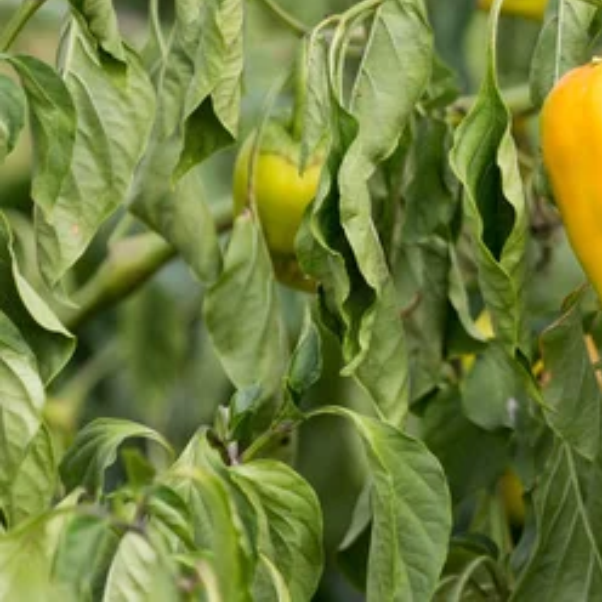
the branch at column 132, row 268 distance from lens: 4.9 feet
